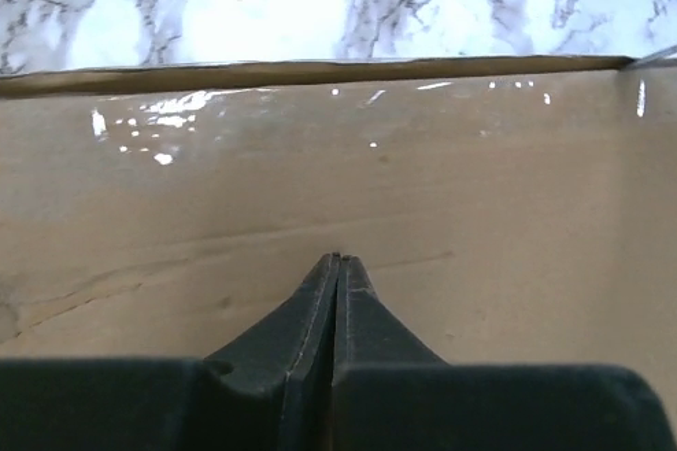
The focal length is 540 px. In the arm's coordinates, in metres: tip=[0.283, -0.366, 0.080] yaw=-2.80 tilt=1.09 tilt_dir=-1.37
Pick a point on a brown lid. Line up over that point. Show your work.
Brown lid: at (495, 181)
Going straight down, the gripper lands at: (335, 269)
Gap right in the picture ≈ 0.051 m
Gap up in the picture ≈ 0.029 m
Picture right, in the arm's axes = (cos(yaw), sin(yaw)) = (cos(-2.80), sin(-2.80)) = (-0.942, -0.335)
Picture up, in the arm's axes = (-sin(yaw), cos(yaw)) = (0.335, -0.942)
Move = gap right × picture right + gap up × picture up = 0.051 × (-0.942, -0.335) + 0.029 × (0.335, -0.942) = (-0.038, -0.044) m
New position = tip + move = (0.283, -0.366) + (-0.038, -0.044) = (0.245, -0.410) m
Distance to move = √((-0.038)² + (-0.044)²) = 0.058 m
Lined up already (within 0.02 m)? 0.058 ≥ 0.02, so no
